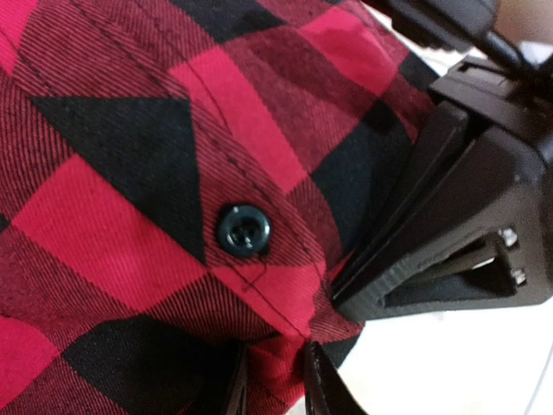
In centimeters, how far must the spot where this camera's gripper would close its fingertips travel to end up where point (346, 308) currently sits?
3.0

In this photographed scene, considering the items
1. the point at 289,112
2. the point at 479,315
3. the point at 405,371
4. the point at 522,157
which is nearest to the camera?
the point at 522,157

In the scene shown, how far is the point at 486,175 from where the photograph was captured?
0.186ft

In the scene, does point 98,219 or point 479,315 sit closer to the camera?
point 98,219

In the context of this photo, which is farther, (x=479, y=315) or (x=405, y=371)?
(x=479, y=315)

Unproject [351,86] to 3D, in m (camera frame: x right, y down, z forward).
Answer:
(0.024, -0.037, 0.086)

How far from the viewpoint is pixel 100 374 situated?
6.4 cm

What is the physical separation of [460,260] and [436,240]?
4.1 cm

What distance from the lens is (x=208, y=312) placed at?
0.219 ft

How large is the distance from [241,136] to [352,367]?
110 mm

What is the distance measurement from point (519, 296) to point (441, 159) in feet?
0.177

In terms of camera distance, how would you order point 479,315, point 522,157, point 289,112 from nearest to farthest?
point 522,157 → point 289,112 → point 479,315

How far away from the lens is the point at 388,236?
8.4cm

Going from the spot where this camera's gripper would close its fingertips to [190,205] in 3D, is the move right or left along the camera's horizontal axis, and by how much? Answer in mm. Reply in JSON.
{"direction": "left", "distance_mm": 17}

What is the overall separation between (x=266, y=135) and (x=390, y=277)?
0.176ft

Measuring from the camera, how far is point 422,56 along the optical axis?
0.170 metres

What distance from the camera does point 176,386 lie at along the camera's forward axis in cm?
7.0

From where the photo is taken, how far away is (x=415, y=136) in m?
0.094

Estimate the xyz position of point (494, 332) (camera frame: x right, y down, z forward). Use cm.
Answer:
(14.9, 8.7, 14.7)

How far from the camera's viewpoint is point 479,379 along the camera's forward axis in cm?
13.7

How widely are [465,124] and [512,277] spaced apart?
0.171 feet

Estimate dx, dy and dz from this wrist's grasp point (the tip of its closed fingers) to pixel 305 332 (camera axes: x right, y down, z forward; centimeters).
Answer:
(0.9, -1.4, -1.1)

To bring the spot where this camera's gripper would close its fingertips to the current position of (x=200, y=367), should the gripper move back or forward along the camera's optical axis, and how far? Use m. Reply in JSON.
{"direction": "back", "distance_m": 0.018}

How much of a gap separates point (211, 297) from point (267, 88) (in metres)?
0.052

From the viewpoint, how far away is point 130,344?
0.213 ft

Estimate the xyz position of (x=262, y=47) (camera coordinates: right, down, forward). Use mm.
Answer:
(-3, -43, 74)
